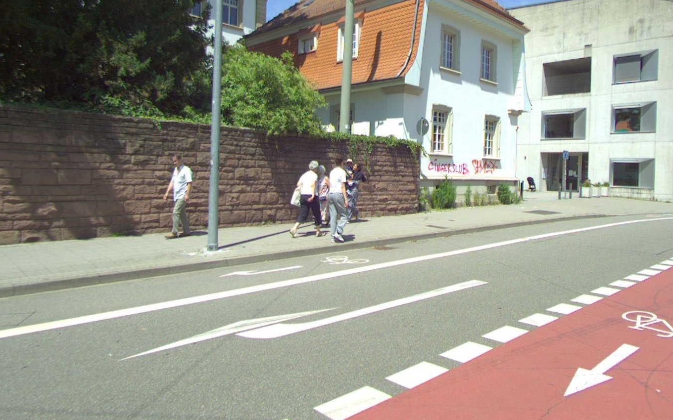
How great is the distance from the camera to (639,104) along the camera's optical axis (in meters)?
32.2

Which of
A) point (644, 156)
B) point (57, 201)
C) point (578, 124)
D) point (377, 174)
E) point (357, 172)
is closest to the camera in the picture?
point (57, 201)

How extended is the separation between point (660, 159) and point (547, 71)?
33.1 feet

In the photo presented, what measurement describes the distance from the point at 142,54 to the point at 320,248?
6.36 m

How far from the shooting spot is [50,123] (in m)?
8.99

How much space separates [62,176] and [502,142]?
1830 cm

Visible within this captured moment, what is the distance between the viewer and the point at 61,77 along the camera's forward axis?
1252cm

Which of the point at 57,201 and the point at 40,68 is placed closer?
the point at 57,201

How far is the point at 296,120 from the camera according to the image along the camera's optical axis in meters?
12.4

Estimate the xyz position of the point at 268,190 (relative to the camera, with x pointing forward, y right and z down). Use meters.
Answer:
(12.48, -1.70, -0.48)

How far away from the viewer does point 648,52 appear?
103 feet

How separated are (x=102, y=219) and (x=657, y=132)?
110 feet

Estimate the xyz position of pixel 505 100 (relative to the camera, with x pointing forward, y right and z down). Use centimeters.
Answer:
(2220, 782, -488)

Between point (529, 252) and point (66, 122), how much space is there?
926 cm

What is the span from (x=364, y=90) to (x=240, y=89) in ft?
24.8

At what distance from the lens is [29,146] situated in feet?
28.8

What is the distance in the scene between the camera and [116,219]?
9.99 m

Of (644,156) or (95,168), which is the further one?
(644,156)

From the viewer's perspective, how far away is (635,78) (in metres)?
32.0

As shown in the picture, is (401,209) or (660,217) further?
(660,217)

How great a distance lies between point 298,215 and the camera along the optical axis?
1079cm

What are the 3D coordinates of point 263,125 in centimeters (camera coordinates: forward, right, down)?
(1230, -183, -204)

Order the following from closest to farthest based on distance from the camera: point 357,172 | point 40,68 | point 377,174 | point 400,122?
1. point 40,68
2. point 357,172
3. point 377,174
4. point 400,122
